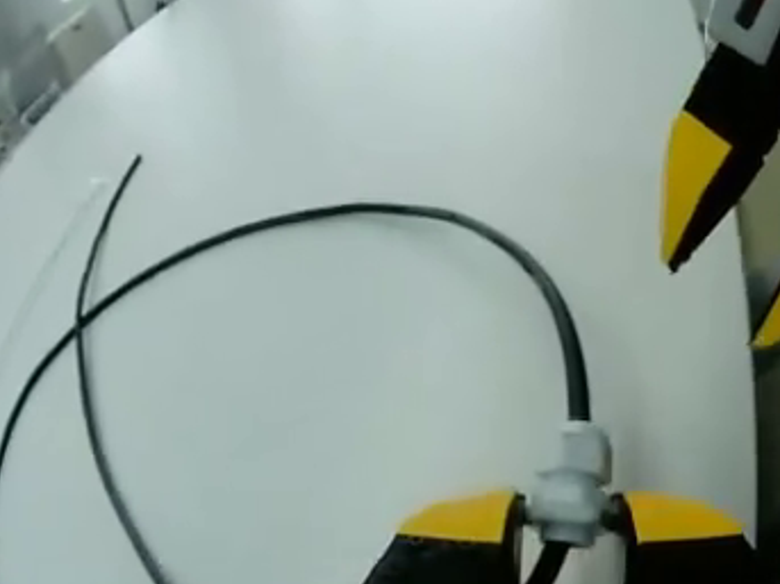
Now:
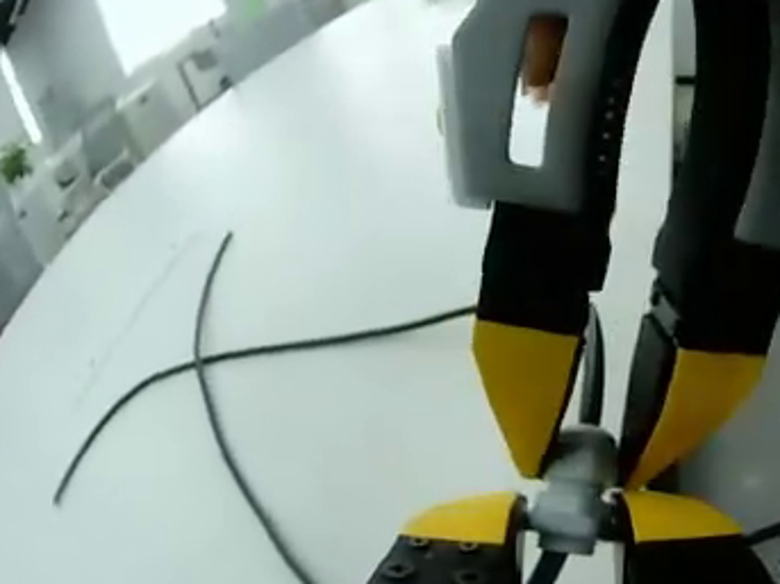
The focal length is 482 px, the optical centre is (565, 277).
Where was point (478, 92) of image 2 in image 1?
moved
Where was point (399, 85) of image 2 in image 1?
[353, 1]
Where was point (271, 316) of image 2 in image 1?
[180, 326]
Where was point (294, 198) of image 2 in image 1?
[214, 144]
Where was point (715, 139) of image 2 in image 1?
moved
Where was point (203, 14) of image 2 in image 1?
out of view
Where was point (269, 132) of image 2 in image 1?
[194, 58]
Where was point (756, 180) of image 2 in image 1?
moved
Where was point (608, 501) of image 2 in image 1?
on the gripper
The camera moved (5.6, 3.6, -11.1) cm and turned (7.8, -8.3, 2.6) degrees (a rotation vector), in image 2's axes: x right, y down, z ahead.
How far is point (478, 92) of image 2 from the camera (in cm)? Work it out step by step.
In image 1: it moved, so can't triangulate
Depth by eye ~ 7.2 cm
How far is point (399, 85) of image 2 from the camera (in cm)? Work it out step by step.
In image 1: (353, 1)
Lens distortion: too large to triangulate
Depth by eye ~ 69.7 cm
